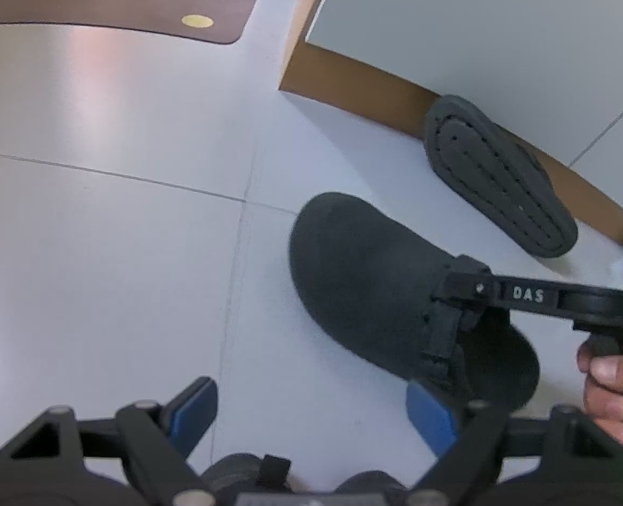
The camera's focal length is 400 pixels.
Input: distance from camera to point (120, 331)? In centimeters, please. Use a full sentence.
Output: The distance between the lens and point (120, 331) is 28.7 cm.
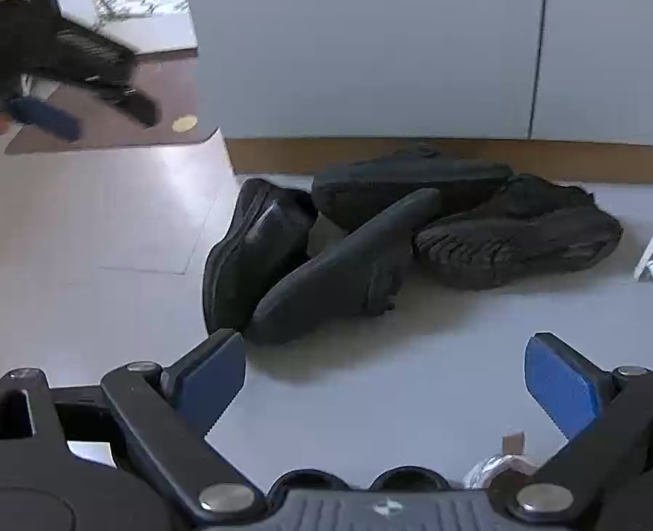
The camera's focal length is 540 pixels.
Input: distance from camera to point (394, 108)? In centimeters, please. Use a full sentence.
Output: The distance between the lens and point (394, 108) is 76.4 cm.
